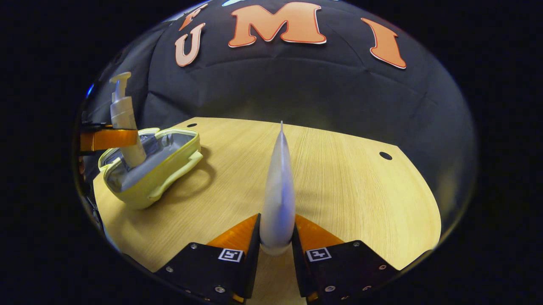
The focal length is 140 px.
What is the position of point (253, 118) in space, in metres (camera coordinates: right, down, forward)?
(-0.083, -0.190, 0.580)

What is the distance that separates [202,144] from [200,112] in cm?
35.1

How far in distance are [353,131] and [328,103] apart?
0.166 m

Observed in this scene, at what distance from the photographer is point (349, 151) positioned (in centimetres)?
38.4

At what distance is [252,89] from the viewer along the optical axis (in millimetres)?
476

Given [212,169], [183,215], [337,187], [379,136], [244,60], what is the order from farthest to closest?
[379,136]
[244,60]
[212,169]
[337,187]
[183,215]

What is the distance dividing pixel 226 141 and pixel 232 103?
0.249 metres

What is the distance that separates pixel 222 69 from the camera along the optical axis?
43.4 centimetres

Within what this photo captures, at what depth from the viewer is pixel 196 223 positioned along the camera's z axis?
0.181 meters

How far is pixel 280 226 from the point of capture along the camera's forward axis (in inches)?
3.82

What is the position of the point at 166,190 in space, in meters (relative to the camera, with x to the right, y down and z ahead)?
(-0.240, 0.087, 0.232)

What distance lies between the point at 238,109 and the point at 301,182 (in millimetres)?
471

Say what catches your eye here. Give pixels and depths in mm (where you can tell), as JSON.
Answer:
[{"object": "open case", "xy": [156, 169], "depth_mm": 183}, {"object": "white squeeze tube", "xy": [277, 191]}, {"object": "wooden table", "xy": [347, 181], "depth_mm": 273}]

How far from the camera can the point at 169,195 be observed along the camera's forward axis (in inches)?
8.75

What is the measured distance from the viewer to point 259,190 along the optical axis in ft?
0.843

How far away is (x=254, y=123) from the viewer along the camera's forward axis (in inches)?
21.95

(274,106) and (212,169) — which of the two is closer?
(212,169)

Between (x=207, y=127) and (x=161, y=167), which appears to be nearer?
(x=161, y=167)
